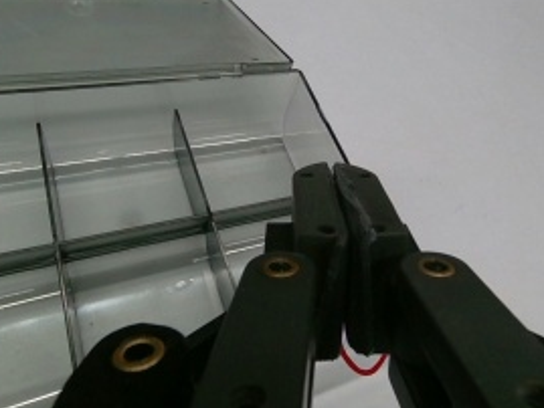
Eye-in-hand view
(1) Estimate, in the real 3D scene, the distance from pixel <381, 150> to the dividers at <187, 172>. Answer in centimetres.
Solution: 11.8 cm
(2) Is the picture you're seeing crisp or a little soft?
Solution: The picture is a little soft and grainy, without much fine detail.
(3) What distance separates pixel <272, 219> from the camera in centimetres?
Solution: 21.2 cm
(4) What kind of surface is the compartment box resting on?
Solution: A plain, pale surface
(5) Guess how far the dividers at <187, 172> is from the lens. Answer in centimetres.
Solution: 20.9 cm
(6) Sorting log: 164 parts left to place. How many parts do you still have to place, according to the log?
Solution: 164 parts
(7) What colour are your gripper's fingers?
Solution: My gripper's fingers are black.
